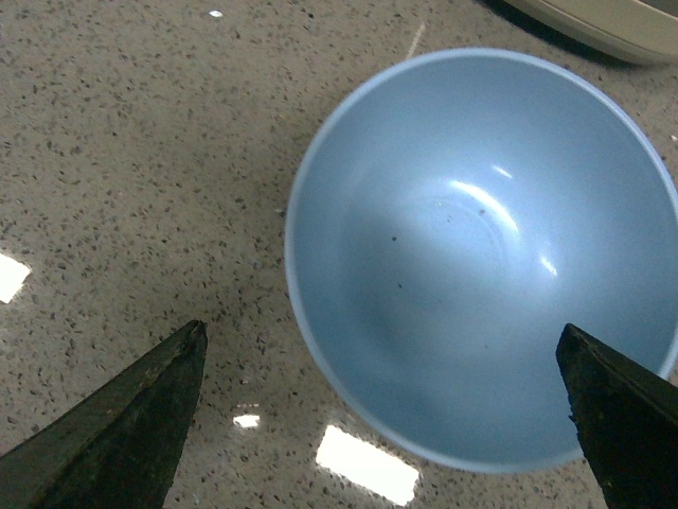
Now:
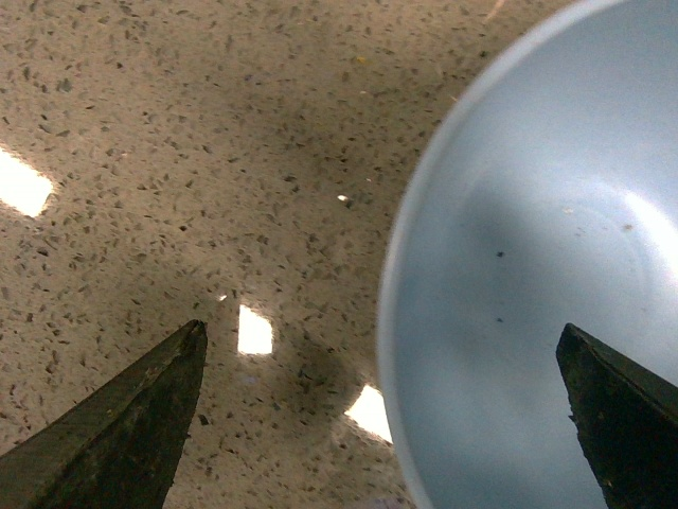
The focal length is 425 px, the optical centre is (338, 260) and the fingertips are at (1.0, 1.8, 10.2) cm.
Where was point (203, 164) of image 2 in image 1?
[177, 196]
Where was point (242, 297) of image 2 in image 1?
[210, 286]
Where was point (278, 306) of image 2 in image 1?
[237, 291]
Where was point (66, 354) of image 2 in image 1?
[80, 341]
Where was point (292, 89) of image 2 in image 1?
[236, 140]
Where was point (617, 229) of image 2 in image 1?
[475, 214]
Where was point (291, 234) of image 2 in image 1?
[243, 239]
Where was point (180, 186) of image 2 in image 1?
[161, 211]
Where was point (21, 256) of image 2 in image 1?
[46, 270]
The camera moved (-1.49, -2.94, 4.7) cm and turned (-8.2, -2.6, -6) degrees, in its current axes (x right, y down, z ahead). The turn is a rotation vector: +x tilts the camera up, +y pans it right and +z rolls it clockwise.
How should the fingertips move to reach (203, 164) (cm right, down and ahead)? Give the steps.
Match in image 1: (177, 196)
Lens distortion: small
With the camera's turn undone = (177, 196) rotated by (8.2, 2.6, 6) degrees = (204, 118)
Shift in y = 118 − 164 = -46 px
Pixels from centre = 118 − 260 = -142 px
Depth = (focal length × move down − pixels from centre × move ahead) ÷ shift = (425 × (-2.94) − (-142) × 4.7) ÷ (-46) = (-1249.5 − (-667.4)) ÷ (-46) = -582.1 ÷ (-46) = 12.7 cm
Right of the camera = (x − centre x) × depth ÷ focal length = (203 − 338) × 12.7 ÷ 425 = -4.0 cm
Down from the camera = (y − centre y) × depth ÷ focal length = (164 − 260) × 12.7 ÷ 425 = -2.9 cm
From the fingertips = (right, down, depth) − fingertips = (-4.0, -2.9, 12.7) − (1.0, 1.8, 10.2) = (-5.0, -4.7, 2.5) cm
Between the fingers? no
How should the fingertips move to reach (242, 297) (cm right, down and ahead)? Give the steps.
Match in image 1: (210, 286)
Lens distortion: small
With the camera's turn undone = (210, 286) rotated by (8.2, 2.6, 6) degrees = (232, 213)
Shift in y = 213 − 297 = -84 px
Pixels from centre = 213 − 260 = -47 px
Depth = (focal length × move down − pixels from centre × move ahead) ÷ shift = (425 × (-2.94) − (-47) × 4.7) ÷ (-84) = (-1249.5 − (-220.9)) ÷ (-84) = -1028.6 ÷ (-84) = 12.2 cm
Right of the camera = (x − centre x) × depth ÷ focal length = (242 − 338) × 12.2 ÷ 425 = -2.8 cm
Down from the camera = (y − centre y) × depth ÷ focal length = (297 − 260) × 12.2 ÷ 425 = 1.1 cm
From the fingertips = (right, down, depth) − fingertips = (-2.8, 1.1, 12.2) − (1.0, 1.8, 10.2) = (-3.8, -0.7, 2.0) cm
Between the fingers? no
